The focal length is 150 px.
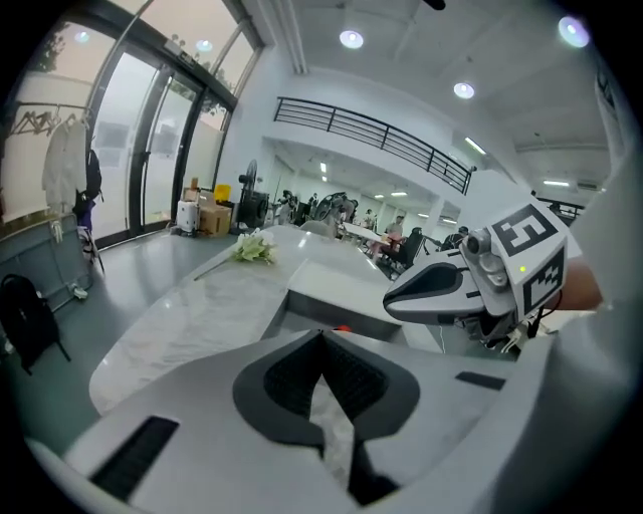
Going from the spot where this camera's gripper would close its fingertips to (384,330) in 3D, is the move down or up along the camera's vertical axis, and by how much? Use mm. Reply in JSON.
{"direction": "down", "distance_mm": 91}

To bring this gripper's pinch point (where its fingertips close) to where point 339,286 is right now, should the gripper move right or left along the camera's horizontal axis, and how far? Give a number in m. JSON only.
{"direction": "right", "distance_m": 0.033}

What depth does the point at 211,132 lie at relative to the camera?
6.619ft

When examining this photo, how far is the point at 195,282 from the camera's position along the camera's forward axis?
0.932 ft

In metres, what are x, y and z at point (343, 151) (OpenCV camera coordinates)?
(0.594, -2.727, 3.425)

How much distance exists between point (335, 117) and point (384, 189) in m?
3.028

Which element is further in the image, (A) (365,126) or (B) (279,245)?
(A) (365,126)

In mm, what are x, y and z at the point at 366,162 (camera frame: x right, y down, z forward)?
(1199, -2464, 3482)

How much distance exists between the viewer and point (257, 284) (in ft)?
1.181

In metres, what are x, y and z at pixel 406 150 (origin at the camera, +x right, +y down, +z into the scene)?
(2.390, -2.962, 3.360)

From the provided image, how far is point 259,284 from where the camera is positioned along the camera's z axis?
36.3cm

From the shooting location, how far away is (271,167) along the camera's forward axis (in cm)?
464.2

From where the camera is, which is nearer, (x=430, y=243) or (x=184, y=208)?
(x=184, y=208)

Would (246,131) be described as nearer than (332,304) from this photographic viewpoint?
No

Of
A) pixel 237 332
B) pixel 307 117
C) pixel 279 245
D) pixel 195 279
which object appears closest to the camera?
pixel 237 332

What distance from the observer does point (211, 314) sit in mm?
231

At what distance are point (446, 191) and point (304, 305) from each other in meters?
5.362

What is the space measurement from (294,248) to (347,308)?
18.42 inches

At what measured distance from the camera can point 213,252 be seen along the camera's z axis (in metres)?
1.830

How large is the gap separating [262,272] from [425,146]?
5.364 metres

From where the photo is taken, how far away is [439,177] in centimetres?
346.2

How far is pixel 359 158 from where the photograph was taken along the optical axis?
11.357 feet

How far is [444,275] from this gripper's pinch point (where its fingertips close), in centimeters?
15.6

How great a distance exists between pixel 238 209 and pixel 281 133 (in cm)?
239.0

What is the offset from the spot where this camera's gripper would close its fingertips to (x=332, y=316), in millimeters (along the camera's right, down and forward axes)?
(15, 61, 168)

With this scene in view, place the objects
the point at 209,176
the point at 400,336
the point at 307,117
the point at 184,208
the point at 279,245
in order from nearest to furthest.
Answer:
1. the point at 400,336
2. the point at 279,245
3. the point at 184,208
4. the point at 209,176
5. the point at 307,117

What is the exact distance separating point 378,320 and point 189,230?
266.5 centimetres
